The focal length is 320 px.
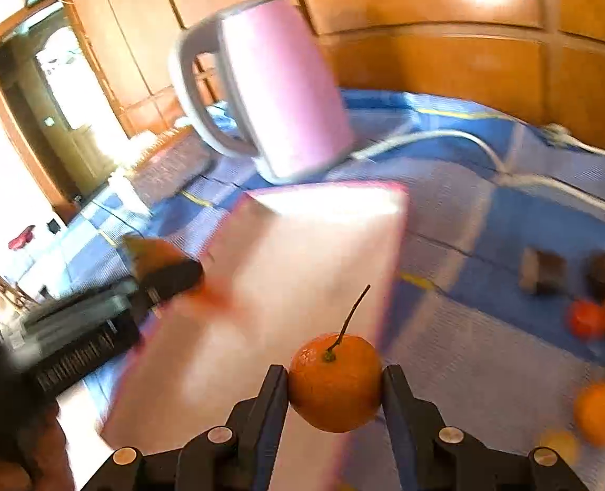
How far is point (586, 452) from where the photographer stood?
0.102 meters

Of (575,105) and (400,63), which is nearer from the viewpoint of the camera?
(575,105)

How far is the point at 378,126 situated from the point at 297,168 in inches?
6.56

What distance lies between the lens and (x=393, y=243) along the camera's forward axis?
23.0cm

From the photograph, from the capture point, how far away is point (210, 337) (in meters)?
0.259

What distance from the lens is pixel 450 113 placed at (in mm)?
403

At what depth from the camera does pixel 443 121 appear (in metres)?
0.411

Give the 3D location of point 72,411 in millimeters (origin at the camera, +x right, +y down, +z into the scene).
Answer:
(-263, 169, 257)

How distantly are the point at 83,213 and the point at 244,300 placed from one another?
791 mm

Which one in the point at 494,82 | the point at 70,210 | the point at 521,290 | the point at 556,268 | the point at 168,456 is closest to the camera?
the point at 168,456

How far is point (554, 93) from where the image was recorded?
291 millimetres

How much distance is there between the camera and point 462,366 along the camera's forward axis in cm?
17.7

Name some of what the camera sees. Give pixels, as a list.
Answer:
- doorway [52,109]

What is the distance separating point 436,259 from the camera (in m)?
0.247

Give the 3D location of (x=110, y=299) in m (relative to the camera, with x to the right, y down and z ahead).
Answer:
(-0.079, 0.019, 0.115)

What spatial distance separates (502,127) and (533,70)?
0.097m

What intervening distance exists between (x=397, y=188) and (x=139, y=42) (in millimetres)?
990

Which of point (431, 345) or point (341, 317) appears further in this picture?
point (341, 317)
